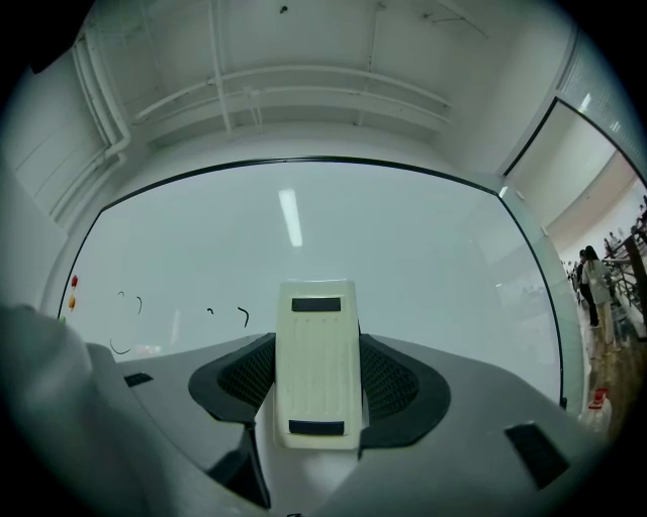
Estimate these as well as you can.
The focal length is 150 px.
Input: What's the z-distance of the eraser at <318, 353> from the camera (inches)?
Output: Around 3.3 in
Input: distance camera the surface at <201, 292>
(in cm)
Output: Around 12.6 cm
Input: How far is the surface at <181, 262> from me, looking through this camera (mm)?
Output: Around 139 mm
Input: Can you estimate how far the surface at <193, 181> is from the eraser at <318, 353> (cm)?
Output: Around 33.5 cm
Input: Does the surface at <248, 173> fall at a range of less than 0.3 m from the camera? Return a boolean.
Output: True
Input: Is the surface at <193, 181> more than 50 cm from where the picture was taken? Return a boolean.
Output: False
